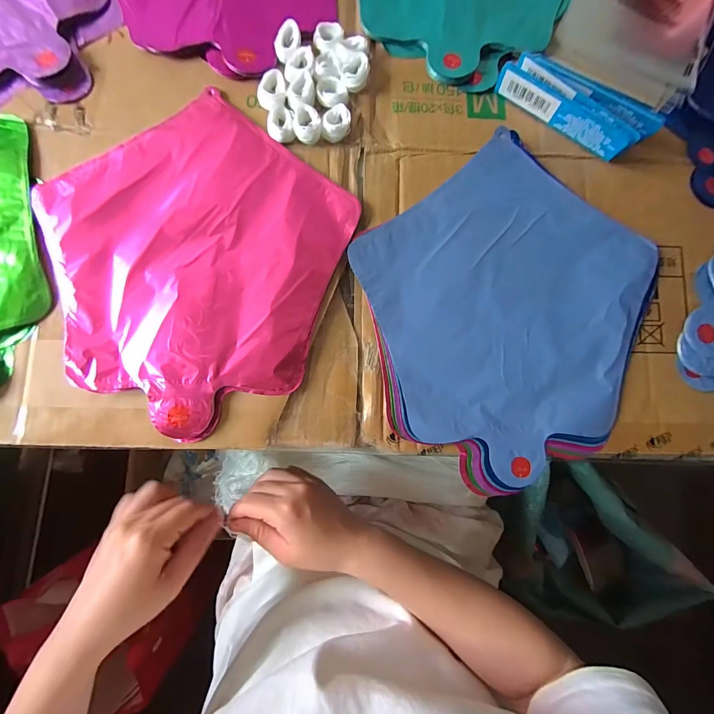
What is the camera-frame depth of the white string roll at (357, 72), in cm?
28.5
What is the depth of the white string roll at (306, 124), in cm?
27.6
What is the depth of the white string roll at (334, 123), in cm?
28.0
